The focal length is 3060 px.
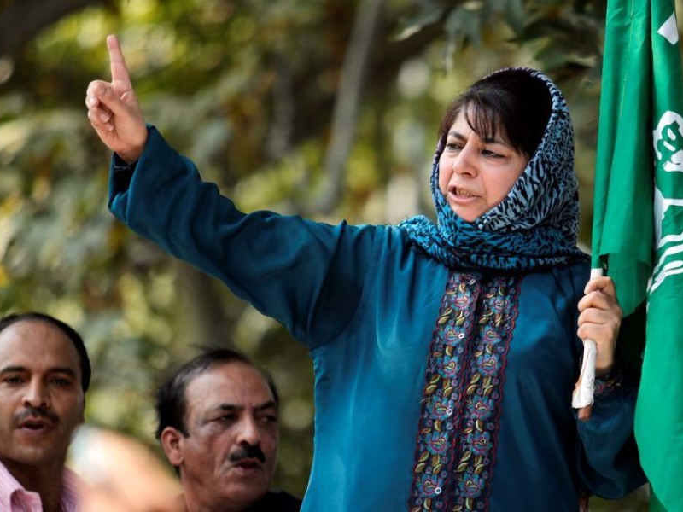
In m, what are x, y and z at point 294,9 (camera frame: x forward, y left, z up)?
(14.01, 0.21, 1.13)

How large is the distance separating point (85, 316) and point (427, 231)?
728 cm

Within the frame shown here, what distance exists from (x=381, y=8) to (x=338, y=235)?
7.52 metres

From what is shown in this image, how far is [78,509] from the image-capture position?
331 inches

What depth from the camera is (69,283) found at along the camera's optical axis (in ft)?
45.3

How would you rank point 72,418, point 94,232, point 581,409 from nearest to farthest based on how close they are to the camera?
1. point 581,409
2. point 72,418
3. point 94,232

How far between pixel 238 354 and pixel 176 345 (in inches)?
336

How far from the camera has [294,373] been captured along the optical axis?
57.0ft

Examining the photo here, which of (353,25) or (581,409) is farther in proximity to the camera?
(353,25)

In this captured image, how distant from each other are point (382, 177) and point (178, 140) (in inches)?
151

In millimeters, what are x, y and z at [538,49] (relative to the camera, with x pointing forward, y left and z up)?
(10087, -649, 682)

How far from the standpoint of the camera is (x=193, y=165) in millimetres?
6324

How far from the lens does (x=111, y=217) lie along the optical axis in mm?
13421

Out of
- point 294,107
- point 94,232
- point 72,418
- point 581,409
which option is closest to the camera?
point 581,409

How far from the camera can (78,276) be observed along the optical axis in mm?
13632

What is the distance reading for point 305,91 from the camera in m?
15.8

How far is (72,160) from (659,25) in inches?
310

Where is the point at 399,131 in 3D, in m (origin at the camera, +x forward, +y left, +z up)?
(15.97, -0.31, 0.65)

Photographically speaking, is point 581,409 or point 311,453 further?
point 311,453

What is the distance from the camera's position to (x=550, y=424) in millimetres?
6180

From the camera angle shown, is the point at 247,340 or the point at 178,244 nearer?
the point at 178,244

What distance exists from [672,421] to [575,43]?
305 centimetres

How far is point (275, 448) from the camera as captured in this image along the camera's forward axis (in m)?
8.63
